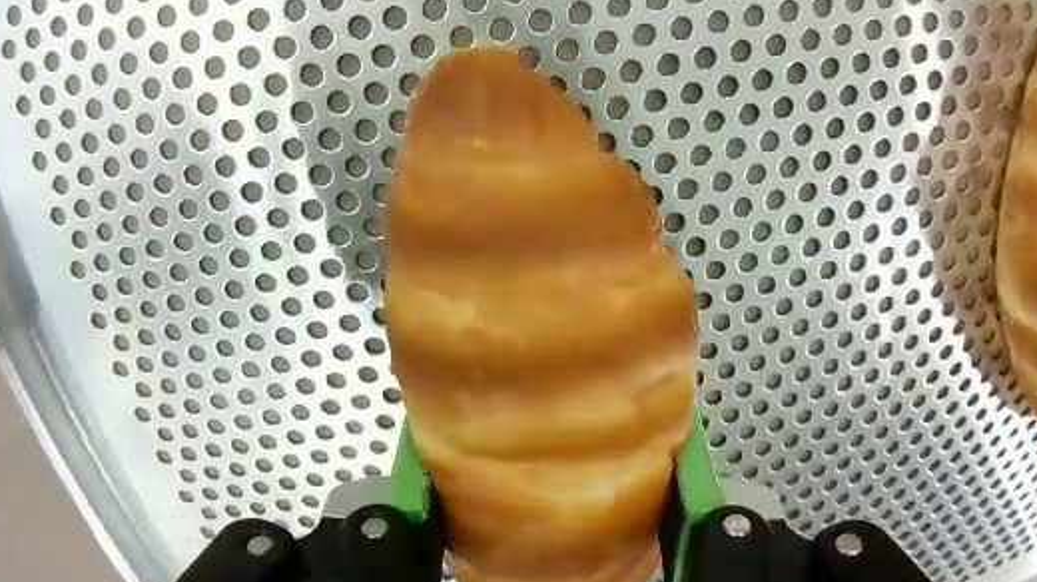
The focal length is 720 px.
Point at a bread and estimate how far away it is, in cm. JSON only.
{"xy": [543, 313], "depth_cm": 11.0}
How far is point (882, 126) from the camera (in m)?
0.155
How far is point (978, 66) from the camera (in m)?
0.153
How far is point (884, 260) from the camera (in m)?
0.169
